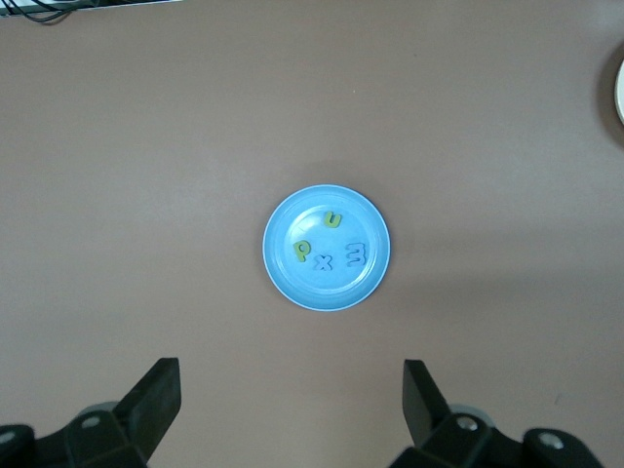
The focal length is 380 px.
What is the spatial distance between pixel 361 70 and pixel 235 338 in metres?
0.485

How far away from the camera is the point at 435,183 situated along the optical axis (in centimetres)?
60.5

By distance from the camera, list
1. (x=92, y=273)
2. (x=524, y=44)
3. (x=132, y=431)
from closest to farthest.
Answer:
(x=132, y=431) → (x=524, y=44) → (x=92, y=273)

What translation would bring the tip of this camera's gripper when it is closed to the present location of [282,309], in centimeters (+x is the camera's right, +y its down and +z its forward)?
(-4.4, 5.7, 46.6)

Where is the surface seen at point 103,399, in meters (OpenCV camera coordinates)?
(-0.370, 0.282, 0.657)

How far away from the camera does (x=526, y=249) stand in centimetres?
60.5

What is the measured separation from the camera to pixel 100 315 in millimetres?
647

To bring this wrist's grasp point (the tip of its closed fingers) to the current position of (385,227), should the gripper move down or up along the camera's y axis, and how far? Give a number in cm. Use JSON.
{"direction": "up", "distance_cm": 7.9}

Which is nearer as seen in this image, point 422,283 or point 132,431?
point 132,431

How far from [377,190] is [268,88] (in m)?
0.241

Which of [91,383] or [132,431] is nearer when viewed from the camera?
[132,431]

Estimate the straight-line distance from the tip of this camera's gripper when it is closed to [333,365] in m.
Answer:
0.493

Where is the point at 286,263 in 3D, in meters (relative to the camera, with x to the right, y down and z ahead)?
(-0.047, 0.042, 0.617)

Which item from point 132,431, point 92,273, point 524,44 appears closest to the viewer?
point 132,431

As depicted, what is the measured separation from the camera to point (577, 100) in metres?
0.587

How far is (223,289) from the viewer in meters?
0.632

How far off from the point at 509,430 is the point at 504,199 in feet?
1.259

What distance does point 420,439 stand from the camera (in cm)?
12.5

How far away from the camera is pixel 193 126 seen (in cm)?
61.7

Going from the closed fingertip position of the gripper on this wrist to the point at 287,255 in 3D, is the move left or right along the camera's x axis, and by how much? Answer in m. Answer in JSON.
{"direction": "left", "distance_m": 0.035}

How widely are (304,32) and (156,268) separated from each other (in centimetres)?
45.7

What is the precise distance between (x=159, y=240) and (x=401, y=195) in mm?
407

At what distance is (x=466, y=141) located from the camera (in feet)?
1.964

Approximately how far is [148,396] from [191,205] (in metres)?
0.536

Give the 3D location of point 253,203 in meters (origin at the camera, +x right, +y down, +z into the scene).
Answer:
(-0.100, -0.057, 0.621)

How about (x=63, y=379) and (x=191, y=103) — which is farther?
(x=63, y=379)

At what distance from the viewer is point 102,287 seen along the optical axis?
643 mm
